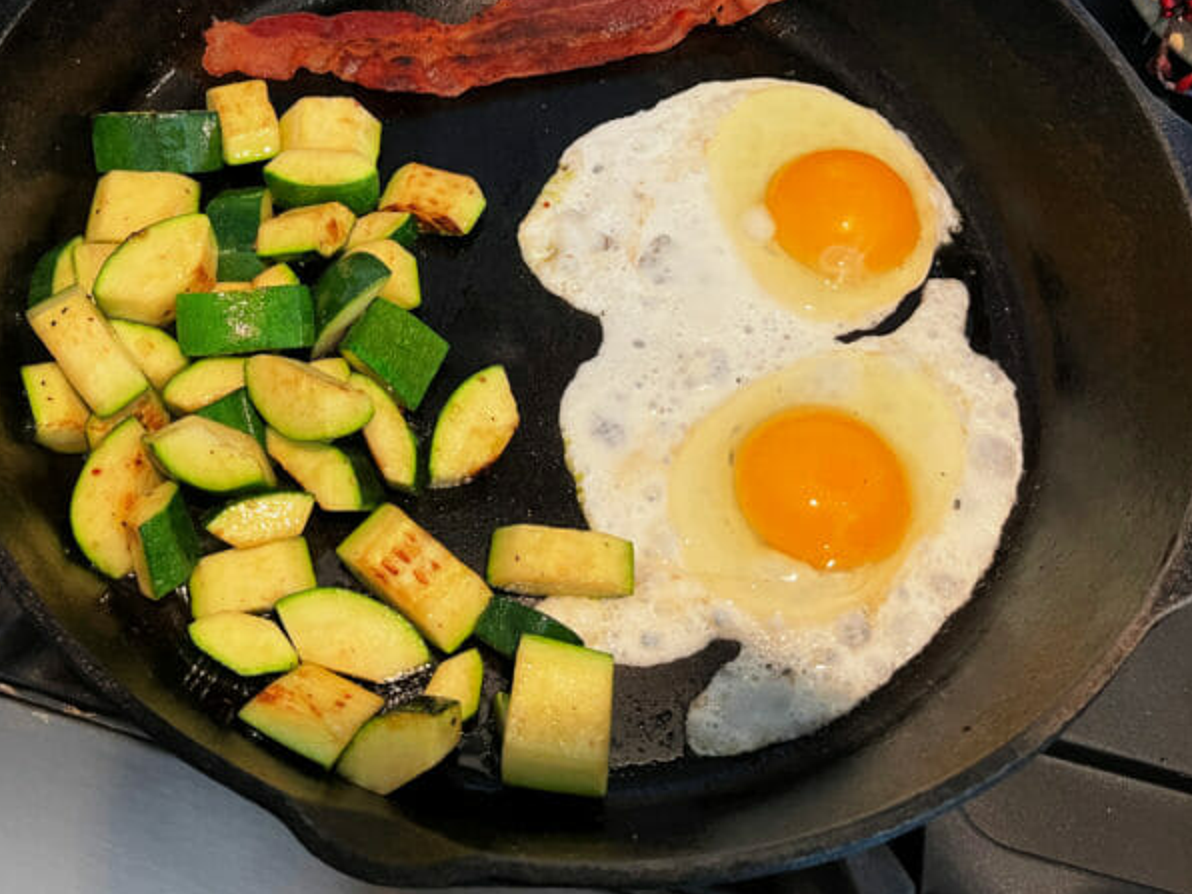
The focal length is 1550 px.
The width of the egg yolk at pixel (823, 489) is 3.8 cm.
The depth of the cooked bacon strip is 45.0 cm.
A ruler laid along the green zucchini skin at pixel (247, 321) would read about 3.4 cm.
